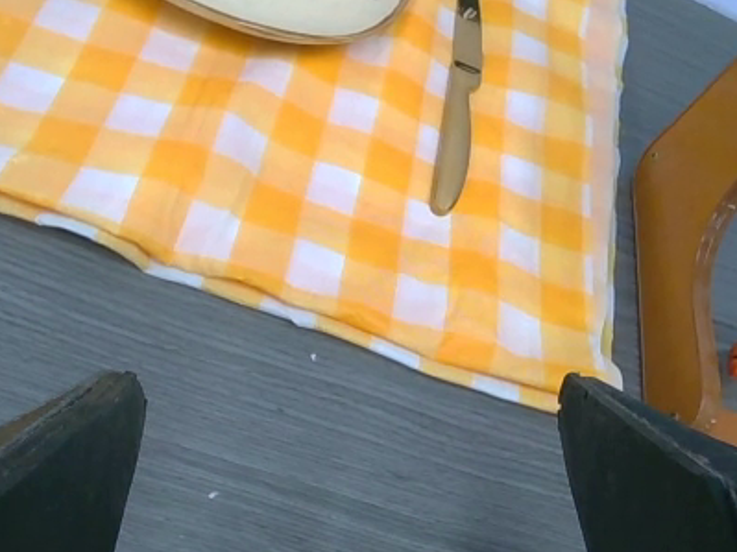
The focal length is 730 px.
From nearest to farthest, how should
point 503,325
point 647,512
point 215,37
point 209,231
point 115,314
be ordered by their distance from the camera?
point 647,512 → point 115,314 → point 209,231 → point 503,325 → point 215,37

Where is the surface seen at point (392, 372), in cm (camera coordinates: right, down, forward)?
(1.0, 4.2, 31.6)

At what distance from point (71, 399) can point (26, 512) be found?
29 mm

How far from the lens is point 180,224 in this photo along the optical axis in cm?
30.6

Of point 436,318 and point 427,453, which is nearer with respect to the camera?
point 427,453

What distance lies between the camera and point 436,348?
321 millimetres

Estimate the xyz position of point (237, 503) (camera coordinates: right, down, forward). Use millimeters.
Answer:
(-49, 85, 267)

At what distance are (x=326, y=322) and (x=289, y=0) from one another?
0.192 meters

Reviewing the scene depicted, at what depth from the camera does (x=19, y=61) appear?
1.082 feet

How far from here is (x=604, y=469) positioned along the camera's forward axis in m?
0.123

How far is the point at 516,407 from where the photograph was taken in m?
0.329

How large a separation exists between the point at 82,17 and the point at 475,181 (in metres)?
0.213

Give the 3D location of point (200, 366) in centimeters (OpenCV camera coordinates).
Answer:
(-6.7, 3.6, 28.9)

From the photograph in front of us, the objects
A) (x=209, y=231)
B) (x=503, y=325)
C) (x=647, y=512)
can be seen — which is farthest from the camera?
(x=503, y=325)

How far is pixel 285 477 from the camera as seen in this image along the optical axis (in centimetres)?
27.8

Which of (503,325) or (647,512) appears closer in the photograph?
(647,512)

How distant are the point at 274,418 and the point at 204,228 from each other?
86 mm

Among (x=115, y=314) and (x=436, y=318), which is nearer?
(x=115, y=314)

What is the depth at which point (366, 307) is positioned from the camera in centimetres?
31.9

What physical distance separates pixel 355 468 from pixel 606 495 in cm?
17.8

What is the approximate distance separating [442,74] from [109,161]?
20.1 centimetres

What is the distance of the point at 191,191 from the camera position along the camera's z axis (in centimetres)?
31.4

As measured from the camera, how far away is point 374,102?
1.274 feet
